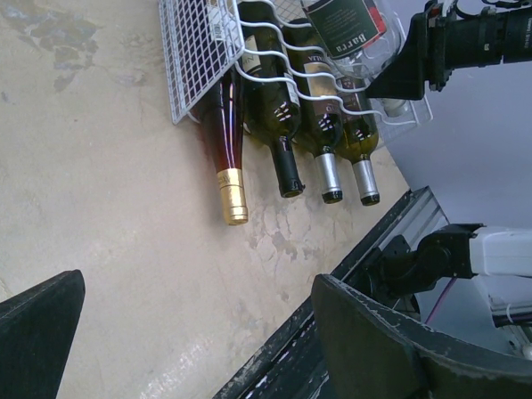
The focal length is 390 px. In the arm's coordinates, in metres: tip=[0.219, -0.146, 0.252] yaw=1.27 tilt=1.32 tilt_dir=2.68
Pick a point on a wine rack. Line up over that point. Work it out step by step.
Wine rack: pixel (196, 20)
Where the gripper would land: (59, 342)
Offset right in the picture: about 0.076 m
Offset up in the picture: about 0.361 m
Picture right, in the arm's axes = (cos(yaw), sin(yaw)) = (cos(1.27), sin(1.27)) = (0.296, 0.955)
Picture up, in the arm's axes = (-sin(yaw), cos(yaw)) = (-0.955, 0.296)
Move = offset right * picture right + offset up * picture up = 0.076 * (0.296, 0.955) + 0.361 * (-0.955, 0.296) = (-0.322, 0.179) m
New position = tip + move = (0.219, -0.146) + (-0.322, 0.179) = (-0.103, 0.033) m
Distance to move = sqrt((-0.322)^2 + 0.179^2) = 0.368 m
Lined up before moving (within 0.02 m)? 0.368 >= 0.02, so no
